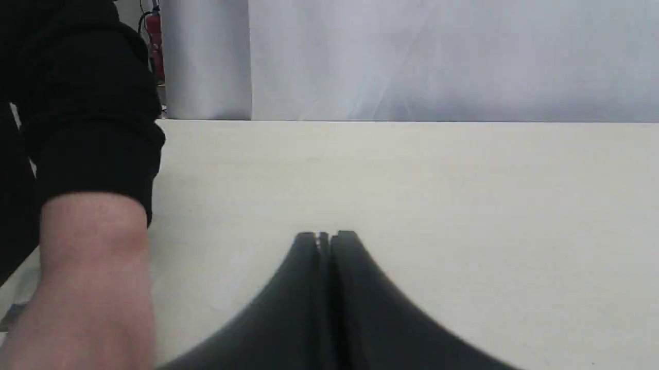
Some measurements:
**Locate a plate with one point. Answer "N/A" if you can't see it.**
N/A

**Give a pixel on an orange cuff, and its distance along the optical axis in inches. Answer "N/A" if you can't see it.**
N/A

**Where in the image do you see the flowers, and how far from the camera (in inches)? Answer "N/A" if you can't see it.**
N/A

